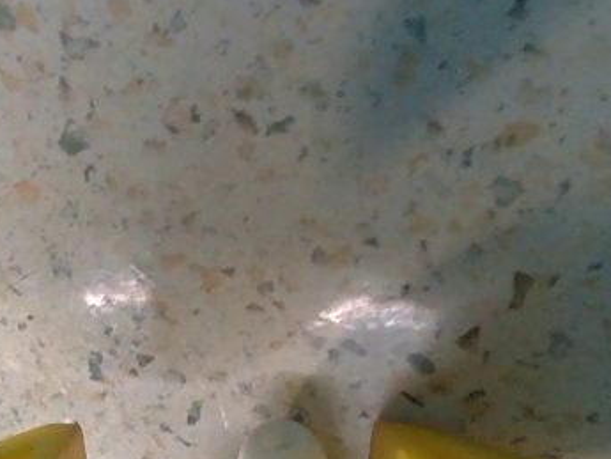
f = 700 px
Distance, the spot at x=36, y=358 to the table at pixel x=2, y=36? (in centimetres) 5.0 centimetres or so.
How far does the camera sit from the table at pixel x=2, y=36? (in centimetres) I'd estimate 7.9 centimetres.
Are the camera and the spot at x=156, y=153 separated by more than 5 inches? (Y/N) N.
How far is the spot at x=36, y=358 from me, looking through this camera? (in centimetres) Around 10.4 centimetres.
